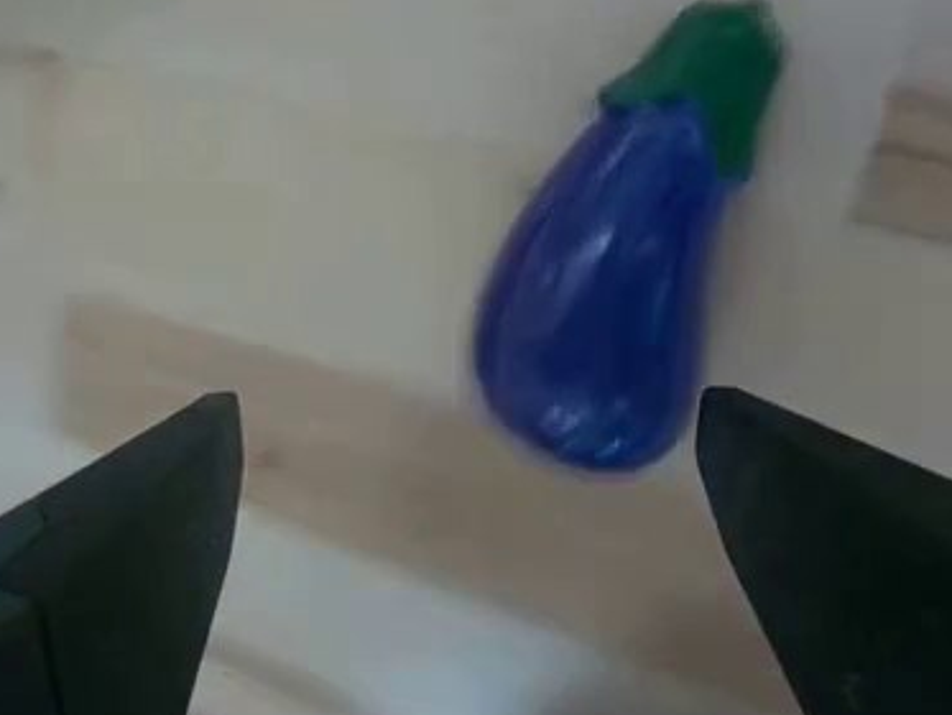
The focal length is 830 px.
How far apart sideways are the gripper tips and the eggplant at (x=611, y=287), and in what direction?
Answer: Right 2.0 cm
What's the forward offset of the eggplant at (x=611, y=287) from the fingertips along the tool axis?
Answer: 1.4 cm
